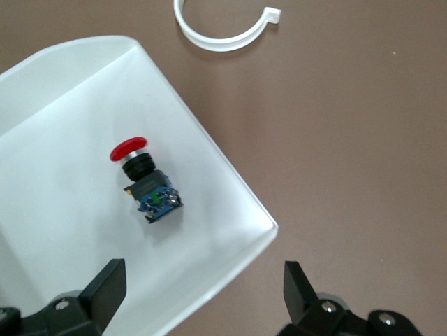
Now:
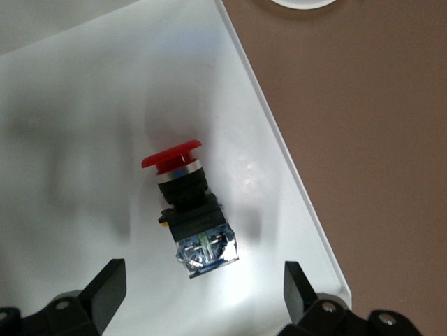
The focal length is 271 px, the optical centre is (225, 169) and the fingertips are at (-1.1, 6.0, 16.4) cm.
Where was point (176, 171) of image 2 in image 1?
[128, 155]
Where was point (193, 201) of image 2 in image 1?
[143, 173]
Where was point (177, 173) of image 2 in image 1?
[129, 156]
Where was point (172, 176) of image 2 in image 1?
[127, 158]
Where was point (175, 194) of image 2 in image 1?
[131, 169]
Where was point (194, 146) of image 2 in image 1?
[139, 139]
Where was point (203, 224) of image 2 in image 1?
[151, 185]
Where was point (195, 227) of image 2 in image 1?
[146, 188]
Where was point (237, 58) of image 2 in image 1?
[167, 88]
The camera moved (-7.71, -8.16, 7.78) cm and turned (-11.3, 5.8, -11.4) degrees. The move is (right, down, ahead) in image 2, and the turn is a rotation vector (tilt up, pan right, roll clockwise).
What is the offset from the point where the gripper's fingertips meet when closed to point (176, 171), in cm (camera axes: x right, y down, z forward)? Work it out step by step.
In image 1: (128, 155)
Lens distortion: small
Corrected for the turn = (128, 155) rotated by (11.3, -5.8, 11.4) degrees = (102, 75)
Disparity in y = 75 − 171 = -96 px
Pixels from centre = 75 − 169 = -94 px
Depth = (focal length × move down − pixels from centre × move ahead) / disparity = (271 × (-8.16) − (-94) × 7.78) / (-96) = (-2211.36 − (-731.32)) / (-96) = -1480.04 / (-96) = 15.4 cm
Right of the camera = (x − centre x) × depth / focal length = (176 − 225) × 15.4 / 271 = -2.8 cm
Down from the camera = (y − centre y) × depth / focal length = (171 − 169) × 15.4 / 271 = 0.1 cm
Offset = (right, down, depth) − fingertips = (-2.8, 0.1, 15.4) − (-1.1, 6.0, 16.4) = (-1.7, -5.9, -1.0) cm
Between the fingers? no
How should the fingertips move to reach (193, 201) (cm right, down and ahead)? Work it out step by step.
In image 1: (143, 173)
Lens distortion: small
Corrected for the turn = (143, 173) rotated by (11.3, -5.8, 11.4) degrees = (116, 98)
Disparity in y = 98 − 201 = -103 px
Pixels from centre = 98 − 169 = -71 px
Depth = (focal length × move down − pixels from centre × move ahead) / disparity = (271 × (-8.16) − (-71) × 7.78) / (-103) = (-2211.36 − (-552.38)) / (-103) = -1658.98 / (-103) = 16.1 cm
Right of the camera = (x − centre x) × depth / focal length = (193 − 225) × 16.1 / 271 = -1.9 cm
Down from the camera = (y − centre y) × depth / focal length = (201 − 169) × 16.1 / 271 = 1.9 cm
Offset = (right, down, depth) − fingertips = (-1.9, 1.9, 16.1) − (-1.1, 6.0, 16.4) = (-0.8, -4.1, -0.3) cm
Between the fingers? no
